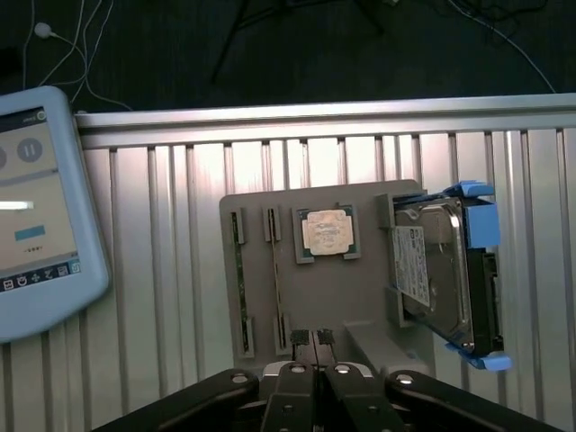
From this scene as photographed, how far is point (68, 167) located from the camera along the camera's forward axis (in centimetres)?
33.4

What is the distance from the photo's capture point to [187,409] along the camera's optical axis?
83 mm

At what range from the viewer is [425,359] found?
14.37 inches

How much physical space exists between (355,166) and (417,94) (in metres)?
0.986

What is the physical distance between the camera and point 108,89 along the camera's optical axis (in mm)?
1196

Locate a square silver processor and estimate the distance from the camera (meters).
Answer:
(326, 232), 0.350 meters

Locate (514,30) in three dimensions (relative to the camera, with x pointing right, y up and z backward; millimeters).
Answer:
(803, 673, -1238)

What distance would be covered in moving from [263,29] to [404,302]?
1152mm

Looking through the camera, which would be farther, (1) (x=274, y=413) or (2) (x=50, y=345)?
(2) (x=50, y=345)

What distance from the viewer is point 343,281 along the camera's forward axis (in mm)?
363

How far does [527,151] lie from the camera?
0.381 meters

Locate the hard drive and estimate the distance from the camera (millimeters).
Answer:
(441,271), 245 millimeters

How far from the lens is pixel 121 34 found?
1204 millimetres

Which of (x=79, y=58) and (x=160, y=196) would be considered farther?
(x=79, y=58)

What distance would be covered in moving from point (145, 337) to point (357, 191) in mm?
266

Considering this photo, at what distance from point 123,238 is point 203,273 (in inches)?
3.55

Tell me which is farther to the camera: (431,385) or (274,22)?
(274,22)

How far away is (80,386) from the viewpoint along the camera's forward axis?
36.1 cm

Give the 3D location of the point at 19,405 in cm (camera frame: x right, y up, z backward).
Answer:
(-27.4, -19.0, -36.0)

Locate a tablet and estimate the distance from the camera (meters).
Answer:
(36, 207), 0.334 meters
